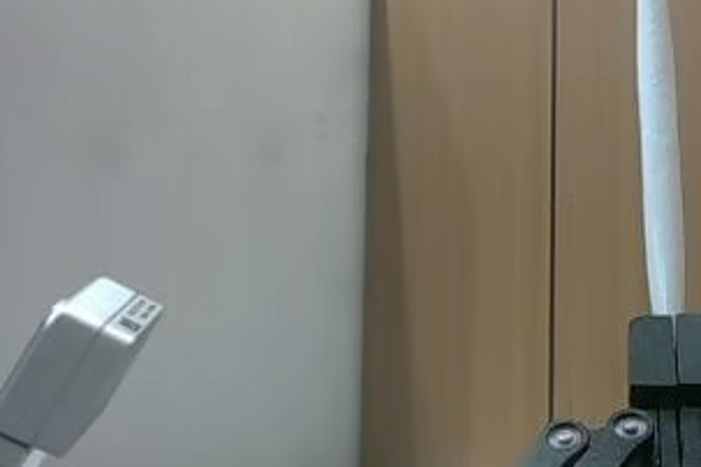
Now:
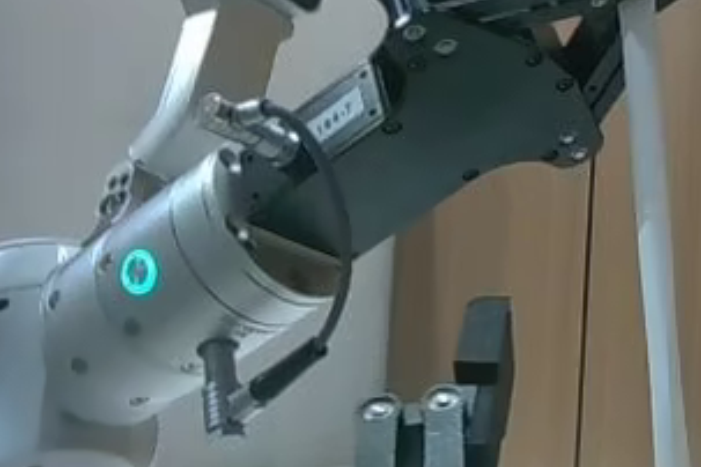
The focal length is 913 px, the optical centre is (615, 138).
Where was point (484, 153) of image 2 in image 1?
moved
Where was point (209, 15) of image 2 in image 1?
moved
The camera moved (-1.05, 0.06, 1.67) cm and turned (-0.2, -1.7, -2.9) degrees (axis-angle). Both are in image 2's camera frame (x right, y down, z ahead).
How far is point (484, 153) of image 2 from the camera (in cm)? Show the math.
In image 1: it moved, so can't triangulate
Depth ≈ 26.3 cm
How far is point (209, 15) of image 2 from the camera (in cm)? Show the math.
In image 1: it moved, so can't triangulate
Depth ≈ 31.1 cm
